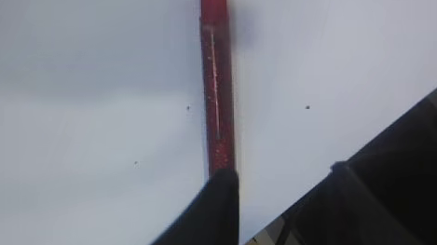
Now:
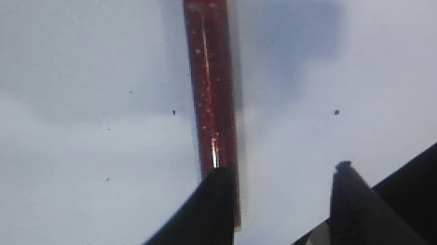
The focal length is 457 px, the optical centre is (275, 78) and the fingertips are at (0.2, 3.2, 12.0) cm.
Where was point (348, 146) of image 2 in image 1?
[317, 135]
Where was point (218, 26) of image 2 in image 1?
[223, 42]
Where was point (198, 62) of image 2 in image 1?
[209, 66]
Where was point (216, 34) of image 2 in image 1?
[222, 48]
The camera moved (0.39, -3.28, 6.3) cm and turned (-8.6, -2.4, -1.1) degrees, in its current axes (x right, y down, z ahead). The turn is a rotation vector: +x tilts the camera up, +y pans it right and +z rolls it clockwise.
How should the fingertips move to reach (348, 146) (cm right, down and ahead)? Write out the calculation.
In image 1: (317, 135)
Lens distortion: small
Without the rotation = (317, 135) rotated by (8.6, 2.4, 1.1) degrees = (336, 67)
Disparity in y = 67 - 146 = -79 px
Pixels from centre = 67 - 78 = -11 px
Depth = (focal length * move down - pixels from centre * move ahead) / disparity = (457 * (-3.28) - (-11) * 6.3) / (-79) = (-1498.96 - (-69.3)) / (-79) = -1429.66 / (-79) = 18.1 cm
Right of the camera = (x - centre x) * depth / focal length = (348 - 275) * 18.1 / 457 = 2.9 cm
Down from the camera = (y - centre y) * depth / focal length = (146 - 78) * 18.1 / 457 = 2.7 cm
From the fingertips = (right, down, depth) - fingertips = (2.9, 2.7, 18.1) - (0.2, 3.2, 12.0) = (2.7, -0.5, 6.1) cm
If I closed now, would that point be between the fingertips? no
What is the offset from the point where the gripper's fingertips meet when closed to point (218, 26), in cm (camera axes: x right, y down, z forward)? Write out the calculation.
In image 1: (223, 42)
Lens distortion: small
Without the rotation = (223, 42) rotated by (8.6, 2.4, 1.1) degrees = (243, -29)
Disparity in y = -29 - 26 = -55 px
Pixels from centre = -29 - 78 = -107 px
Depth = (focal length * move down - pixels from centre * move ahead) / disparity = (457 * (-3.28) - (-107) * 6.3) / (-55) = (-1498.96 - (-674.1)) / (-55) = -824.86 / (-55) = 15.0 cm
Right of the camera = (x - centre x) * depth / focal length = (218 - 275) * 15.0 / 457 = -1.9 cm
Down from the camera = (y - centre y) * depth / focal length = (26 - 78) * 15.0 / 457 = -1.7 cm
From the fingertips = (right, down, depth) - fingertips = (-1.9, -1.7, 15.0) - (0.2, 3.2, 12.0) = (-2.1, -4.9, 3.0) cm
If I closed now, would that point be between the fingertips? no
